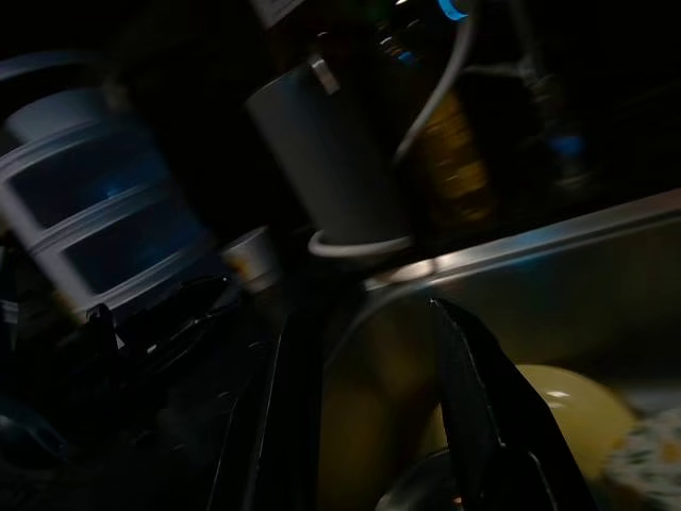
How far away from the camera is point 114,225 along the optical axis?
1.787ft

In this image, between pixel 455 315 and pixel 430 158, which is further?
pixel 430 158

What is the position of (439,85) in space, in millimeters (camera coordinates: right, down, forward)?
(84, -140, 370)

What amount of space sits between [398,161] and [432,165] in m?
0.038

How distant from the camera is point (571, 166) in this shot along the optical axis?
1.317 ft

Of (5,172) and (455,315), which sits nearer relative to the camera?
(455,315)

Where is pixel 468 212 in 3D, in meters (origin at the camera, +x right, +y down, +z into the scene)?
(0.140, -0.040, 0.477)

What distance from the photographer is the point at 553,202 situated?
412mm

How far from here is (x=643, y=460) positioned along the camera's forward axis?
0.326 metres

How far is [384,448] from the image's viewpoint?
424 mm

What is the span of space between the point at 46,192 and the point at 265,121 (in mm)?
294

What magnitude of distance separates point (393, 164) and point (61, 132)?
401 millimetres

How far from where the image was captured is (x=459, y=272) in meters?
0.443

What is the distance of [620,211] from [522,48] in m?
0.169

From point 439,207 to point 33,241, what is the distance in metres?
0.501

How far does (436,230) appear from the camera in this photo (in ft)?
1.606

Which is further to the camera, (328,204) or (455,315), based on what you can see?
(328,204)

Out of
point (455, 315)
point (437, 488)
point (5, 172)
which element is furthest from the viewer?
point (5, 172)

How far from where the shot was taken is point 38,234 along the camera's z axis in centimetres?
53.0

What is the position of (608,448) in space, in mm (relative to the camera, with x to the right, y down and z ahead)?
(222, 167, 359)

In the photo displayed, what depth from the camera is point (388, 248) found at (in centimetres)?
44.4

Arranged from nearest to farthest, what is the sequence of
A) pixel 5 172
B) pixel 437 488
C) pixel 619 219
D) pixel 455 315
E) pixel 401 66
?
pixel 455 315
pixel 437 488
pixel 619 219
pixel 401 66
pixel 5 172

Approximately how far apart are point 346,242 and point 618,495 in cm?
31.9
